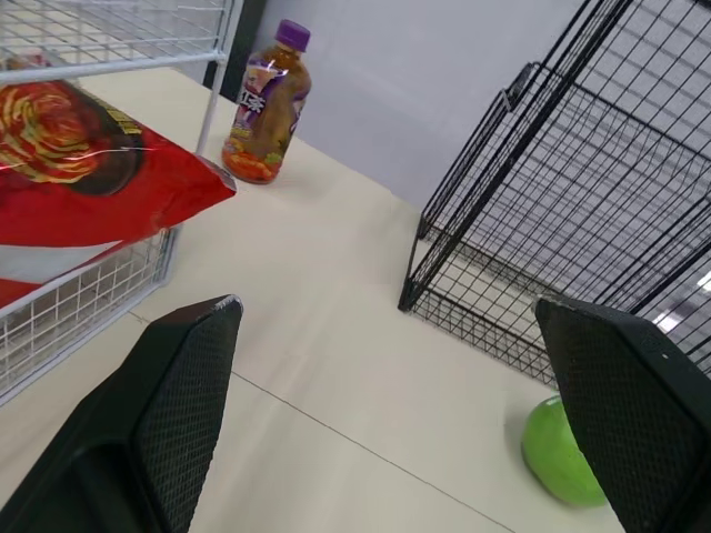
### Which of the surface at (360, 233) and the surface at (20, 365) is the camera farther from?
The surface at (360, 233)

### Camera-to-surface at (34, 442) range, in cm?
About 19.8 cm

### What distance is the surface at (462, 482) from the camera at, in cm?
About 28.2 cm

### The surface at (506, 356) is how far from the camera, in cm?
About 41.1 cm

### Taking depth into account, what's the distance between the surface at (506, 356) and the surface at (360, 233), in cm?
About 19.3 cm

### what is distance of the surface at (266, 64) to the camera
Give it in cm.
About 38.9 cm

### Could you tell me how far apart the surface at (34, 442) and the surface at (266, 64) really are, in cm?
About 33.3 cm

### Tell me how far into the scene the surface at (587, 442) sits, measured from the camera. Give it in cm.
About 8.1 cm

